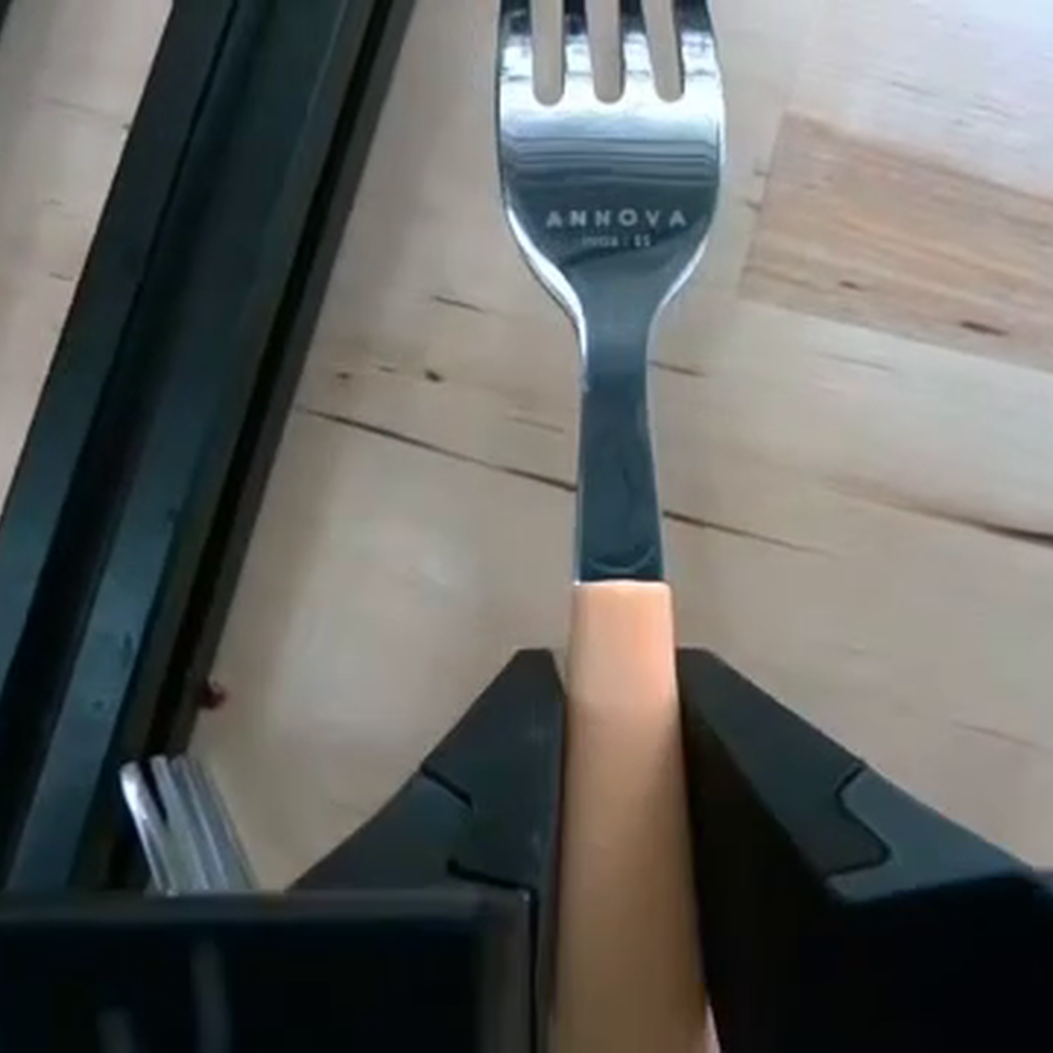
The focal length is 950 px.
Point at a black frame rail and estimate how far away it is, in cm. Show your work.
Pixel: (138, 487)
Opposite edges: (37, 413), (263, 486)
Apparent span = sqrt((263 - 37)^2 + (486 - 413)^2) = 237 px
Actual span: about 2.5 cm
Depth = focal length * actual span / apparent span = 950 * 2.5 / 237 = 10.0 cm
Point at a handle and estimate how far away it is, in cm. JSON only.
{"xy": [630, 984], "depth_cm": 8.3}
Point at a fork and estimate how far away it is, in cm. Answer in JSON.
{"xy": [612, 165], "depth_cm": 10.2}
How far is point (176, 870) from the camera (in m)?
0.100
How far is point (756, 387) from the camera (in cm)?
11.4
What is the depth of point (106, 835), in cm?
9.9
